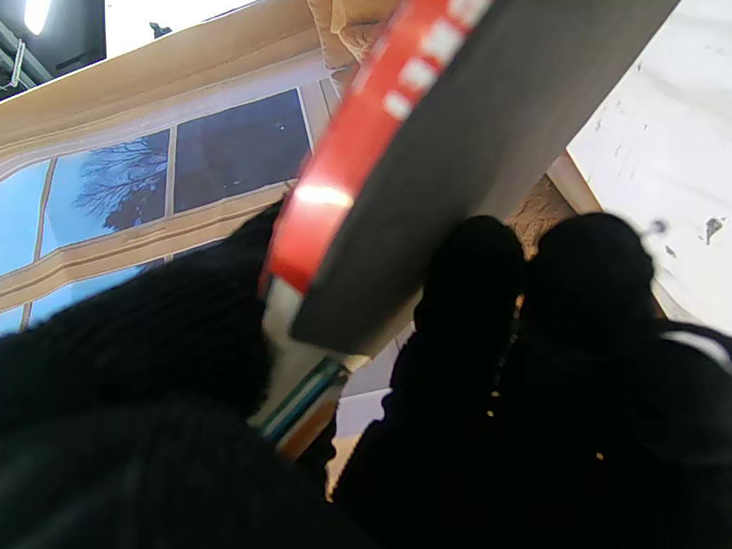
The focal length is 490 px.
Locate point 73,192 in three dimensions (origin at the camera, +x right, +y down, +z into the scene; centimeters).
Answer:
(-47.0, -13.2, 76.7)

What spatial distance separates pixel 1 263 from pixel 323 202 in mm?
836

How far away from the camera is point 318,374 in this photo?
92mm

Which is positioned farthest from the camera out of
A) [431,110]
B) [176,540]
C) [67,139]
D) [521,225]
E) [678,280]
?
[67,139]

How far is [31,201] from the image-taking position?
0.78 meters

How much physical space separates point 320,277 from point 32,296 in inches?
28.88

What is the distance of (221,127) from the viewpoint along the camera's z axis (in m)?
0.78

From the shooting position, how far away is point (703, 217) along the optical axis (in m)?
0.32

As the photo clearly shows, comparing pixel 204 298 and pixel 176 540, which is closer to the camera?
pixel 176 540

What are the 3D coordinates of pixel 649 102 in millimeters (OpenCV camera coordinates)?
(189, -115, 335)

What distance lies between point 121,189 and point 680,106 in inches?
28.19

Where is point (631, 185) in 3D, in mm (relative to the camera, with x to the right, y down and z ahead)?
(206, -69, 389)

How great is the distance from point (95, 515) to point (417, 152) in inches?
2.37

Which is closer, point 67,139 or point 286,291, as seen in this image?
point 286,291

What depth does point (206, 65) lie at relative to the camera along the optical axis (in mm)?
896

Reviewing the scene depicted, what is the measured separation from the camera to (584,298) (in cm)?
9.1

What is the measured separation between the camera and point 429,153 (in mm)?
76

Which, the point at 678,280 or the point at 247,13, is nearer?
the point at 678,280

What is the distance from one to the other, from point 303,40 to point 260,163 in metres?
0.30

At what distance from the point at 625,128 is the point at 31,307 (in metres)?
0.71

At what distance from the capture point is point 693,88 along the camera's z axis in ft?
0.95

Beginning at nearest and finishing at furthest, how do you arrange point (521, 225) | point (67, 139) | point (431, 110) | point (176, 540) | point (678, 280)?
point (176, 540) → point (431, 110) → point (678, 280) → point (521, 225) → point (67, 139)

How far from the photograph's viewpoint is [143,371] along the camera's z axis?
6.1 centimetres
